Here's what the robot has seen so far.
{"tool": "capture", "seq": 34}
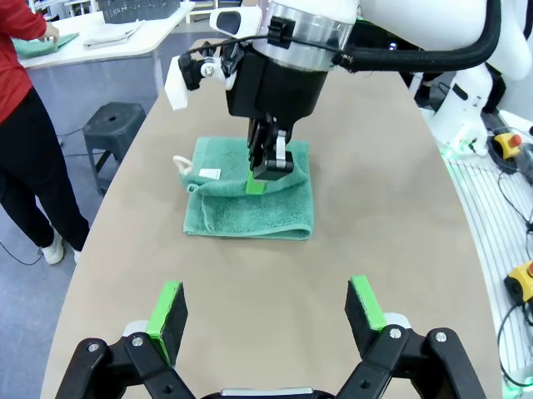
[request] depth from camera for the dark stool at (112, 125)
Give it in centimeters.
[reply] 123.3 cm.
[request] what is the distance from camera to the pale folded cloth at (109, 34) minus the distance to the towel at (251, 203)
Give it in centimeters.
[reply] 42.9 cm.
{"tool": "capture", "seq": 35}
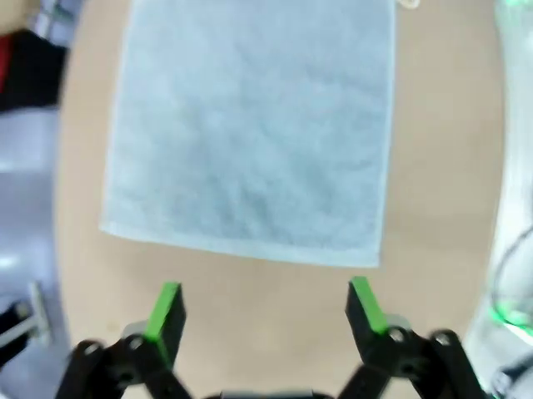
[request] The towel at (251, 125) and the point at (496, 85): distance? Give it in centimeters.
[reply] 31.5 cm.
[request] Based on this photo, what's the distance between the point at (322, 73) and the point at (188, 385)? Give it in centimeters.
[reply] 45.3 cm.
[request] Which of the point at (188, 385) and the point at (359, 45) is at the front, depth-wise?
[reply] The point at (359, 45).
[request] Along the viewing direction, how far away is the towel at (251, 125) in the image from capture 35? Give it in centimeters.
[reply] 32.4 cm.
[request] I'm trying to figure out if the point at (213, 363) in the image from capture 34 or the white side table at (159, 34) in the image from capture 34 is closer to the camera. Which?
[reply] The point at (213, 363) in the image from capture 34.
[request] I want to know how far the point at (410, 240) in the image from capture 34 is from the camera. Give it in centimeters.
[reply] 41.3 cm.
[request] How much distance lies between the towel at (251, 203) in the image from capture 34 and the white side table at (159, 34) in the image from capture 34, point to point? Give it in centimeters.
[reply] 79.7 cm.
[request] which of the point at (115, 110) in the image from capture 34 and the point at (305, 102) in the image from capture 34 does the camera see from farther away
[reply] The point at (115, 110) in the image from capture 34.
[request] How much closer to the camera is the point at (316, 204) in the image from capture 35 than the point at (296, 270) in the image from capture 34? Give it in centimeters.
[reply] 4.9 cm.
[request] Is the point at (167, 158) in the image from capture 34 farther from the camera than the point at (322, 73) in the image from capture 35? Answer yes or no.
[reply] Yes.
